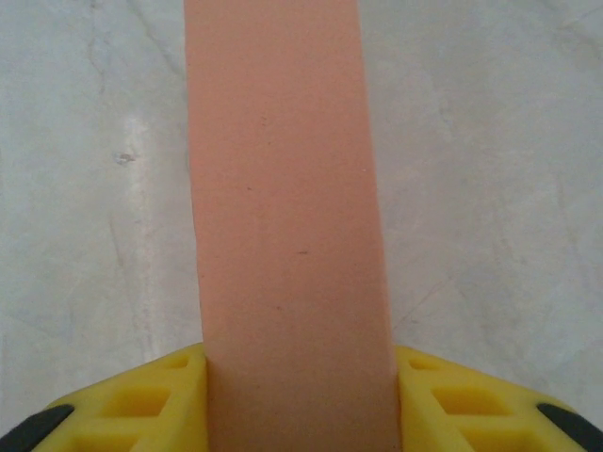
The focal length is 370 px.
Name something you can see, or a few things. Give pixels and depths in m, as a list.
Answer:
- cream table (490, 141): 0.181 m
- paper box (283, 189): 0.080 m

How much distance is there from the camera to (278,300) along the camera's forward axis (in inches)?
3.06

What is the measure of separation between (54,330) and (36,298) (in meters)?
0.020

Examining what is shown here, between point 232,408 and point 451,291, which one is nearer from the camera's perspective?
point 232,408

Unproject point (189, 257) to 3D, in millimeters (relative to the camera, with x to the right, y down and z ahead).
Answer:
(-55, 15, 189)

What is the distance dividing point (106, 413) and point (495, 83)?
206 mm

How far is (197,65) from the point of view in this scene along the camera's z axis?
3.30 inches

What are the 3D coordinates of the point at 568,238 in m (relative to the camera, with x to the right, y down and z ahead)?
(0.129, 0.005, 0.175)

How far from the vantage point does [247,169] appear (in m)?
0.081

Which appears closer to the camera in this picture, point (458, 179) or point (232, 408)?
point (232, 408)

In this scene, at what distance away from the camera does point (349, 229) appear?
7.8cm

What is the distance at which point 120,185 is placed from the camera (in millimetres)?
195

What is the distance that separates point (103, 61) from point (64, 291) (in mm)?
126

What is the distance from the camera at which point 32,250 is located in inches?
7.72

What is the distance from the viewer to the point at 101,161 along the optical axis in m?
0.197

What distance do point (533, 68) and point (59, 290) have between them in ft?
0.878

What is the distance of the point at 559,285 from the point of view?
17.4 centimetres
